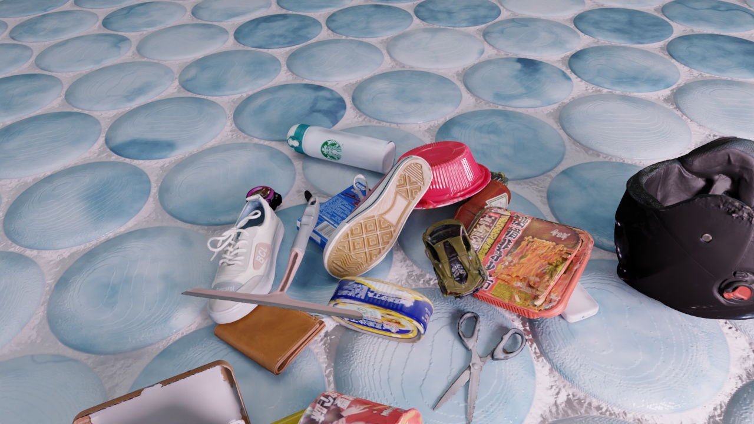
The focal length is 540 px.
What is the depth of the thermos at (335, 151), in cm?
110.1
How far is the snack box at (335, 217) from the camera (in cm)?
95.8
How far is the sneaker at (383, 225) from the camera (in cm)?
89.5
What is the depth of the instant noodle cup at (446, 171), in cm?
98.7
